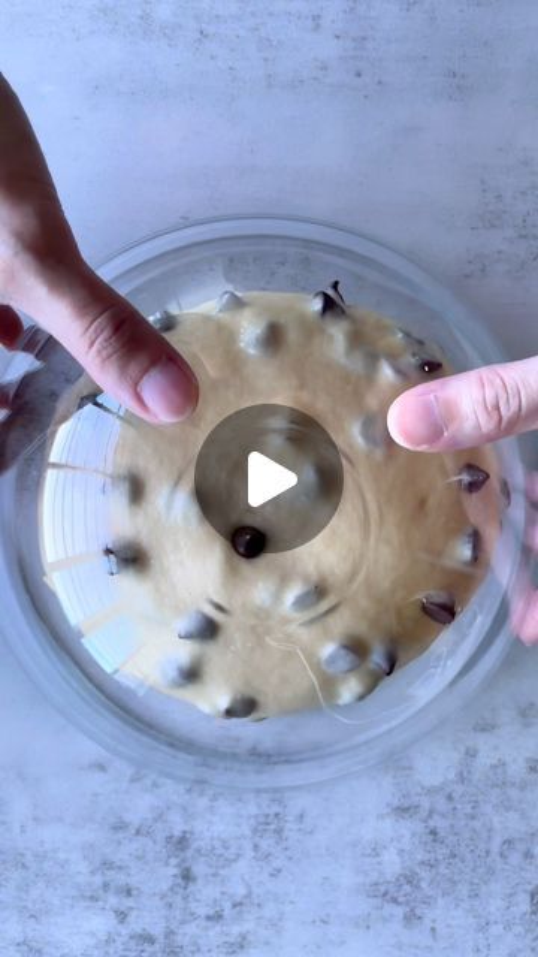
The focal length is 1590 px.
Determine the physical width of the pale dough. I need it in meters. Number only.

0.145

